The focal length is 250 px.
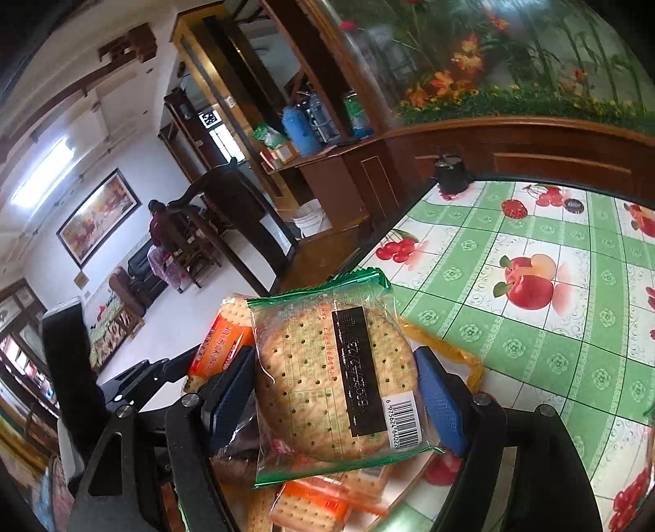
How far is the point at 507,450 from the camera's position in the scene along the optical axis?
124 millimetres

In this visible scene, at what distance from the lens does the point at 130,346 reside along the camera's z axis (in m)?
2.803

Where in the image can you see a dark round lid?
[574, 205]

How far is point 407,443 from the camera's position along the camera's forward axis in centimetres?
8.4

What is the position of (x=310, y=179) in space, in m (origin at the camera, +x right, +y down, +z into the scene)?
(-0.150, -0.662, 1.523)

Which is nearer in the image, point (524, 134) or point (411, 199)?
point (411, 199)

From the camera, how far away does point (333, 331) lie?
0.113 meters

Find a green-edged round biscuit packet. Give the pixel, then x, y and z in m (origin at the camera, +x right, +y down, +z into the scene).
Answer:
(334,377), at (0.000, 0.040, 0.102)

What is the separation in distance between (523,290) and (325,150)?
138.6 cm

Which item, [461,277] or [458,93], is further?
[458,93]

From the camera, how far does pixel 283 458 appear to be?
0.086 metres

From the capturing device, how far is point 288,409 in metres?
0.097

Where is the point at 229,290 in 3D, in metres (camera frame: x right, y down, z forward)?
(-1.031, 0.081, 2.347)

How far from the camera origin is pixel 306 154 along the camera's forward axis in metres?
1.457

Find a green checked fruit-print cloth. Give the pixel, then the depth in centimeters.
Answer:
[532,327], 18.2 centimeters

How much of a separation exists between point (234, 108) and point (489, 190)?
1.947 metres

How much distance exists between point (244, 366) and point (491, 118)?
1.130m

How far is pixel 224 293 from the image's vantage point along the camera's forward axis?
2361 mm

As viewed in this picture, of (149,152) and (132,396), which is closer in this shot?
(132,396)

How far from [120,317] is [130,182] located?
2446mm
